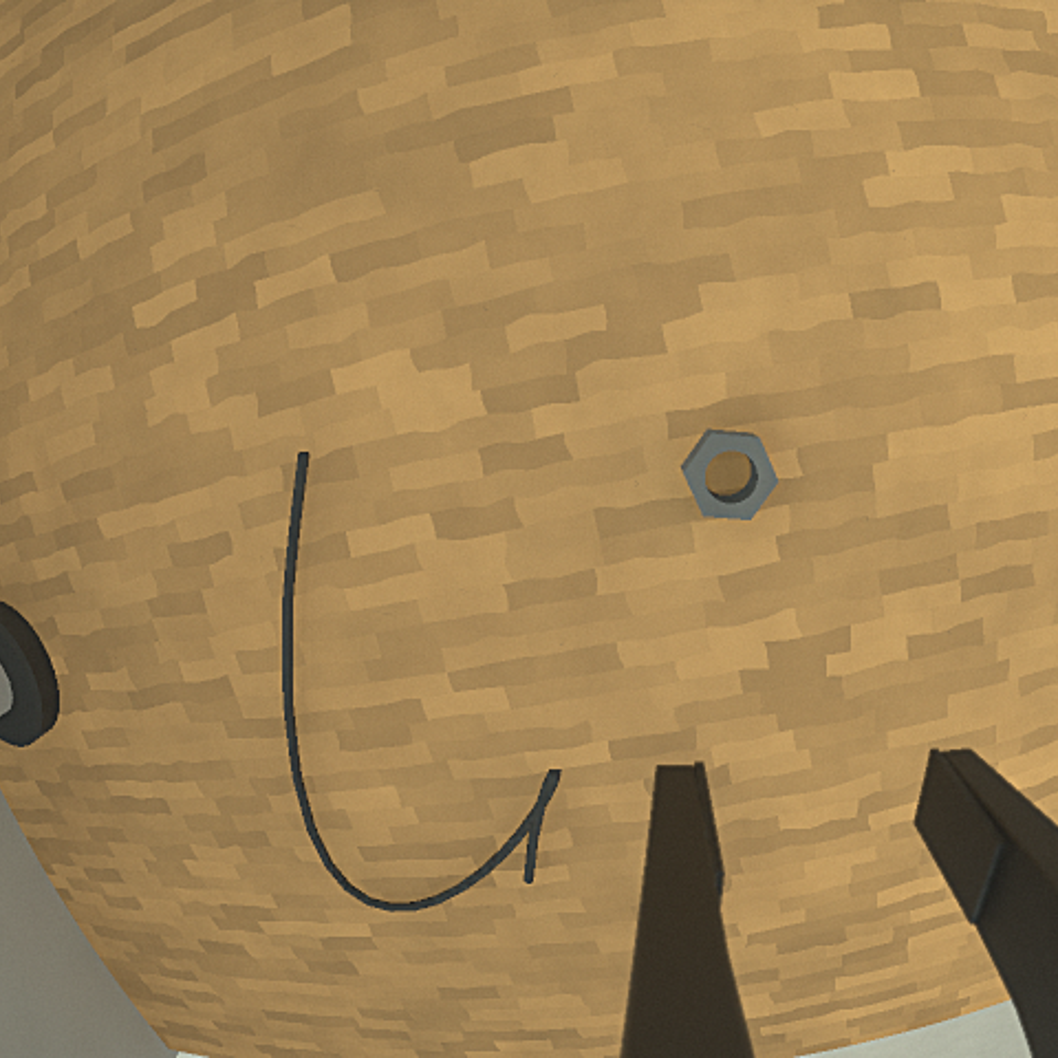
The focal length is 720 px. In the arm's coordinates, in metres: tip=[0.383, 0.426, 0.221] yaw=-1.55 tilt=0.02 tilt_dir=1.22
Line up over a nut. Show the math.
Nut: at (748, 492)
Going straight down, the gripper lands at: (700, 508)
Offset right in the picture ~ 0.017 m
Offset up in the picture ~ 0.009 m
Picture right, in the arm's axes = (cos(yaw), sin(yaw)) = (cos(-1.55), sin(-1.55)) = (0.021, -1.000)
Picture up, in the arm's axes = (-sin(yaw), cos(yaw)) = (1.000, 0.021)
Move = offset right * picture right + offset up * picture up = 0.017 * (0.021, -1.000) + 0.009 * (1.000, 0.021) = (0.009, -0.017) m
New position = tip + move = (0.383, 0.426) + (0.009, -0.017) = (0.392, 0.409) m
Distance to move = sqrt(0.009**2 + (-0.017)**2) = 0.019 m
Lined up before moving (within 0.02 m)? 0.019 < 0.02, so yes
